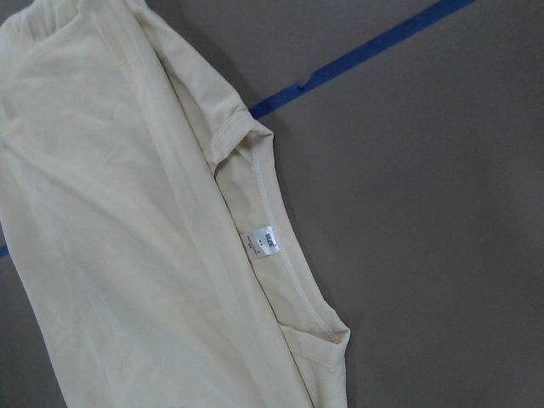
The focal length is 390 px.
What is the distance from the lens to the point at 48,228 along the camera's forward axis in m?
0.355

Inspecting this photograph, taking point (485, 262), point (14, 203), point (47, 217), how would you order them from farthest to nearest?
point (14, 203) → point (47, 217) → point (485, 262)

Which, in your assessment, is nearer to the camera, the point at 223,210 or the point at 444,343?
the point at 444,343

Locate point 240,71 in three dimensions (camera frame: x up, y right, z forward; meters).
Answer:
(0.093, -0.023, 0.279)

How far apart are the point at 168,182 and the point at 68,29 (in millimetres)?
161

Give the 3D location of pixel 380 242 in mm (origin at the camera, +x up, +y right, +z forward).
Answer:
(-27, 71, 262)

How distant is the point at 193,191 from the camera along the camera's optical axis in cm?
29.8

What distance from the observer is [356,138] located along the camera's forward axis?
0.257 m

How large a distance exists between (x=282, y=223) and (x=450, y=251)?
0.365 ft

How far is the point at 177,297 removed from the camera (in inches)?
12.52

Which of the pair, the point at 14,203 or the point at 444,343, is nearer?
the point at 444,343

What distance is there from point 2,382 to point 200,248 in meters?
0.316

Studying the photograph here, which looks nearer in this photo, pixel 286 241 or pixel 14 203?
pixel 286 241

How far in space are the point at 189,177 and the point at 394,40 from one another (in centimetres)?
16.9

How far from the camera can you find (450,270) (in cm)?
24.8

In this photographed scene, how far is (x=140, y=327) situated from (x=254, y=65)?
23.4 centimetres

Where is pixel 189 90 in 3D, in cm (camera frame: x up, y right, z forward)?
(8.5, -6.3, 29.7)

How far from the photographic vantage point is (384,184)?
255mm

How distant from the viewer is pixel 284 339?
0.293m

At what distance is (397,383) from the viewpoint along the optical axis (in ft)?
0.887

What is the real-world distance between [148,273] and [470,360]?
0.244 meters

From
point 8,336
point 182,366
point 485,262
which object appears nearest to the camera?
point 485,262

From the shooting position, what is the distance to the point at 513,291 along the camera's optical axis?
23.7 cm
